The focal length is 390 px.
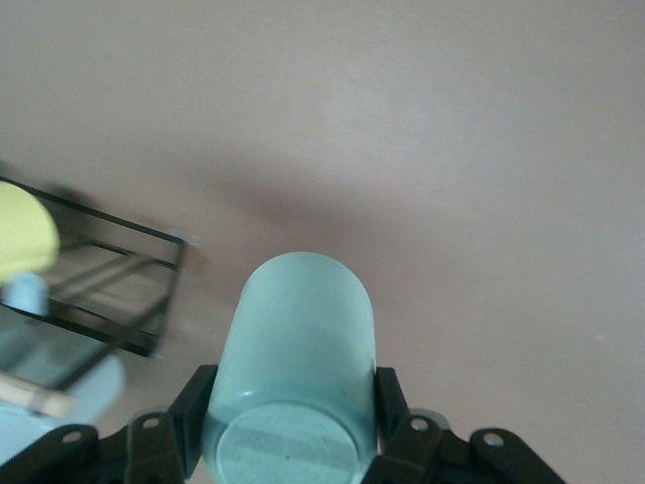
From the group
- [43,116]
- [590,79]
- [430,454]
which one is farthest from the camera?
[43,116]

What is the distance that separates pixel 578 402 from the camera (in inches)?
16.18

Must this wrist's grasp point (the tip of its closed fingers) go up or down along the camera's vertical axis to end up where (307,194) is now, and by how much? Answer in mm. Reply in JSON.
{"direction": "up", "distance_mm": 107}

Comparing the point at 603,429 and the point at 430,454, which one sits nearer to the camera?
the point at 430,454

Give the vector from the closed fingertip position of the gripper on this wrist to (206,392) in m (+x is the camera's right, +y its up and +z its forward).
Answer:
(-0.031, 0.007, -0.027)

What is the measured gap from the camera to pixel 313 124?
356 millimetres

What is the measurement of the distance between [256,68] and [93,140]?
170 mm

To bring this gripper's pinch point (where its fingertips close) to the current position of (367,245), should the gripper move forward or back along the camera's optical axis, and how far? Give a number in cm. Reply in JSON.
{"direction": "forward", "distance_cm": 21.6}

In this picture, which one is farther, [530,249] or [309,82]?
[530,249]

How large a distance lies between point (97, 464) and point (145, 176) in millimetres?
316

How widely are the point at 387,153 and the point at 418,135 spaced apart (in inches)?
1.27

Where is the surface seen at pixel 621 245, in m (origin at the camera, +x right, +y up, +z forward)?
(0.285, -0.002, 0.371)

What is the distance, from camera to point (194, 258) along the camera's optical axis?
1.274 feet

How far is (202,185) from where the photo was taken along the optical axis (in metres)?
0.372

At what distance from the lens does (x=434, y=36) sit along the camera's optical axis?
33.5cm

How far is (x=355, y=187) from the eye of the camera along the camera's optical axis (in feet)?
1.205

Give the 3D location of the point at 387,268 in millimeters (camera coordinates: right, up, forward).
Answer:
(61, -25, 385)

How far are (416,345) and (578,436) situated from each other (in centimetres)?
21.0

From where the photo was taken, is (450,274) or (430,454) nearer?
(430,454)

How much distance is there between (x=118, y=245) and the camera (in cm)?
38.6

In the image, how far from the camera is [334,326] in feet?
0.468

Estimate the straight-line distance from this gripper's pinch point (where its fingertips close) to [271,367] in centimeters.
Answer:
5.0

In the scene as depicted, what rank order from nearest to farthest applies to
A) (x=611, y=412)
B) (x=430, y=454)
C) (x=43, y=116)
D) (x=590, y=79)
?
(x=430, y=454)
(x=590, y=79)
(x=43, y=116)
(x=611, y=412)

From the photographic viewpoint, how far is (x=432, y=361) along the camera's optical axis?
0.406 metres

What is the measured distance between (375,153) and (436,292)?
5.90 inches

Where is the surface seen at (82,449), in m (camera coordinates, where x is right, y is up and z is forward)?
(-0.064, -0.054, 0.101)

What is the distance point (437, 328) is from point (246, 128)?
0.271 meters
